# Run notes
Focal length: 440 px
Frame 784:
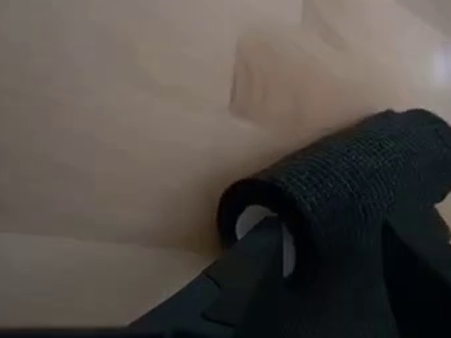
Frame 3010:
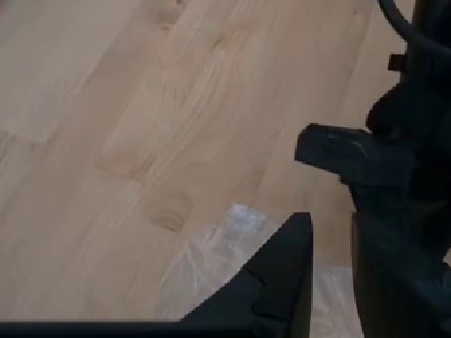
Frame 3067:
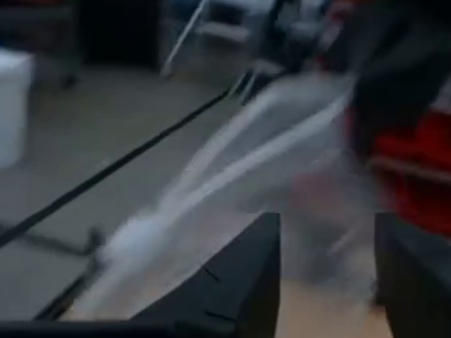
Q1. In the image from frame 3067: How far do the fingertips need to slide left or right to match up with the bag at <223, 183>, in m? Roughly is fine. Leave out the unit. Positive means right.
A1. -0.03

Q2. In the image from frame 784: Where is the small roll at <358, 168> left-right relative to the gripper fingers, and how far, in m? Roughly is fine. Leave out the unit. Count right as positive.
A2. 0.01

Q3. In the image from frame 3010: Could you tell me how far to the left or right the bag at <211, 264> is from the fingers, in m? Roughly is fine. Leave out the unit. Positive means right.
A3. -0.07

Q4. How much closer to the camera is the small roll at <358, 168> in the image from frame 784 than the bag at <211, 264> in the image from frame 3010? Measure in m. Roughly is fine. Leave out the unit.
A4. 0.18

